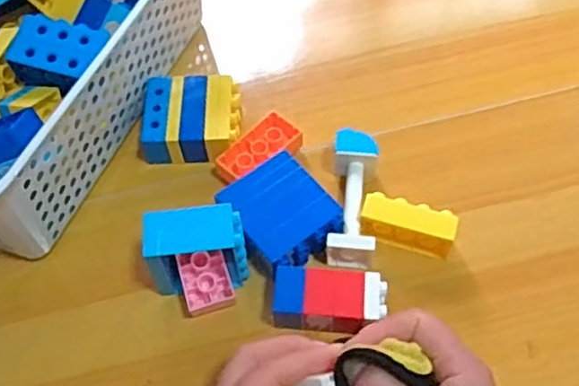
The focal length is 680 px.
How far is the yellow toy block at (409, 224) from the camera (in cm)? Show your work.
Edge pixels: (361, 211), (456, 236)
Real size ≈ 6.8 cm
Size in pixels = √((456 - 361)² + (236 - 211)²) = 98 px
Distance from the camera = focal length × real size / size in pixels = 680 × 6.8 / 98 = 47.2 cm
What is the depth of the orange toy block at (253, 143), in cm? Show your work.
Edge pixels: (223, 181), (293, 124)
Real size ≈ 6.9 cm
Size in pixels = √((293 - 223)² + (181 - 124)²) = 90 px
Distance from the camera = focal length × real size / size in pixels = 680 × 6.9 / 90 = 52.1 cm
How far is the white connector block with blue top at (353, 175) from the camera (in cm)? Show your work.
Edge pixels: (360, 131), (348, 267)
Real size ≈ 10.0 cm
Size in pixels = √((360 - 348)² + (267 - 131)²) = 137 px
Distance from the camera = focal length × real size / size in pixels = 680 × 10.0 / 137 = 49.6 cm
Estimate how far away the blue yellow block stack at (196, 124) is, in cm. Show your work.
Edge pixels: (141, 119), (241, 119)
Real size ≈ 7.9 cm
Size in pixels = 241 - 141 = 100 px
Distance from the camera = focal length × real size / size in pixels = 680 × 7.9 / 100 = 53.7 cm
